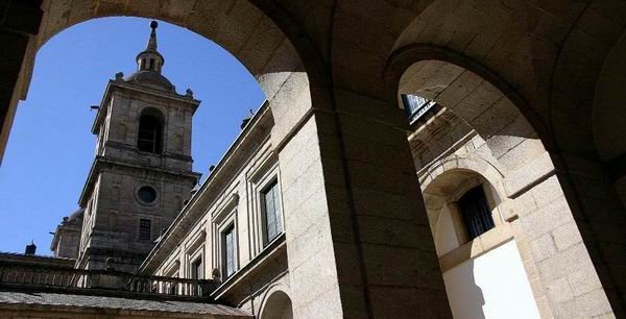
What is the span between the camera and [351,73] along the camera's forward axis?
15.6 ft

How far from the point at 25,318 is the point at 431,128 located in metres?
11.4

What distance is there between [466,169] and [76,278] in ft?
51.4

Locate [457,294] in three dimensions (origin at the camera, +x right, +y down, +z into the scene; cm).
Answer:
(312, 292, 1061)

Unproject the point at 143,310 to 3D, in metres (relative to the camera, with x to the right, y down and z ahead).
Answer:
(-5.01, 4.45, 14.50)

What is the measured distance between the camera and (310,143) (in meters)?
4.30

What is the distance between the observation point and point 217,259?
18859 millimetres

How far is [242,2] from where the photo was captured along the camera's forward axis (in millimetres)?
4684

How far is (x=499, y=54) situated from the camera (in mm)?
6340

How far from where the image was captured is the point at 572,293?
551 cm

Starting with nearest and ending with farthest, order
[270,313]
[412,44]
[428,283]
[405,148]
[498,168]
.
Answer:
[428,283] → [405,148] → [412,44] → [498,168] → [270,313]

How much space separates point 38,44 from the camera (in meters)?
3.33

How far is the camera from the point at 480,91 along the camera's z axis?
6449 mm

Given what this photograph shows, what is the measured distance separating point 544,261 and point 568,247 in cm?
34

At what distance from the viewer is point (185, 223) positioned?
74.0 feet

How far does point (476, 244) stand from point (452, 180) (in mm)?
1617

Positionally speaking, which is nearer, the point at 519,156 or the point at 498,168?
the point at 519,156

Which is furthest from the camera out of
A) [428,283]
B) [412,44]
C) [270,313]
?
[270,313]

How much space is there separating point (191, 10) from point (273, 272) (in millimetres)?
10682

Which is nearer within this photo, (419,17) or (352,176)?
(352,176)

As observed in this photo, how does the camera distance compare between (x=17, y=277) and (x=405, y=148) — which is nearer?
(x=405, y=148)

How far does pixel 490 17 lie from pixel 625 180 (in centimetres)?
291

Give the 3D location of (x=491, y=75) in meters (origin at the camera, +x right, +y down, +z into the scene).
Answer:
(2.35, -1.10, 6.43)
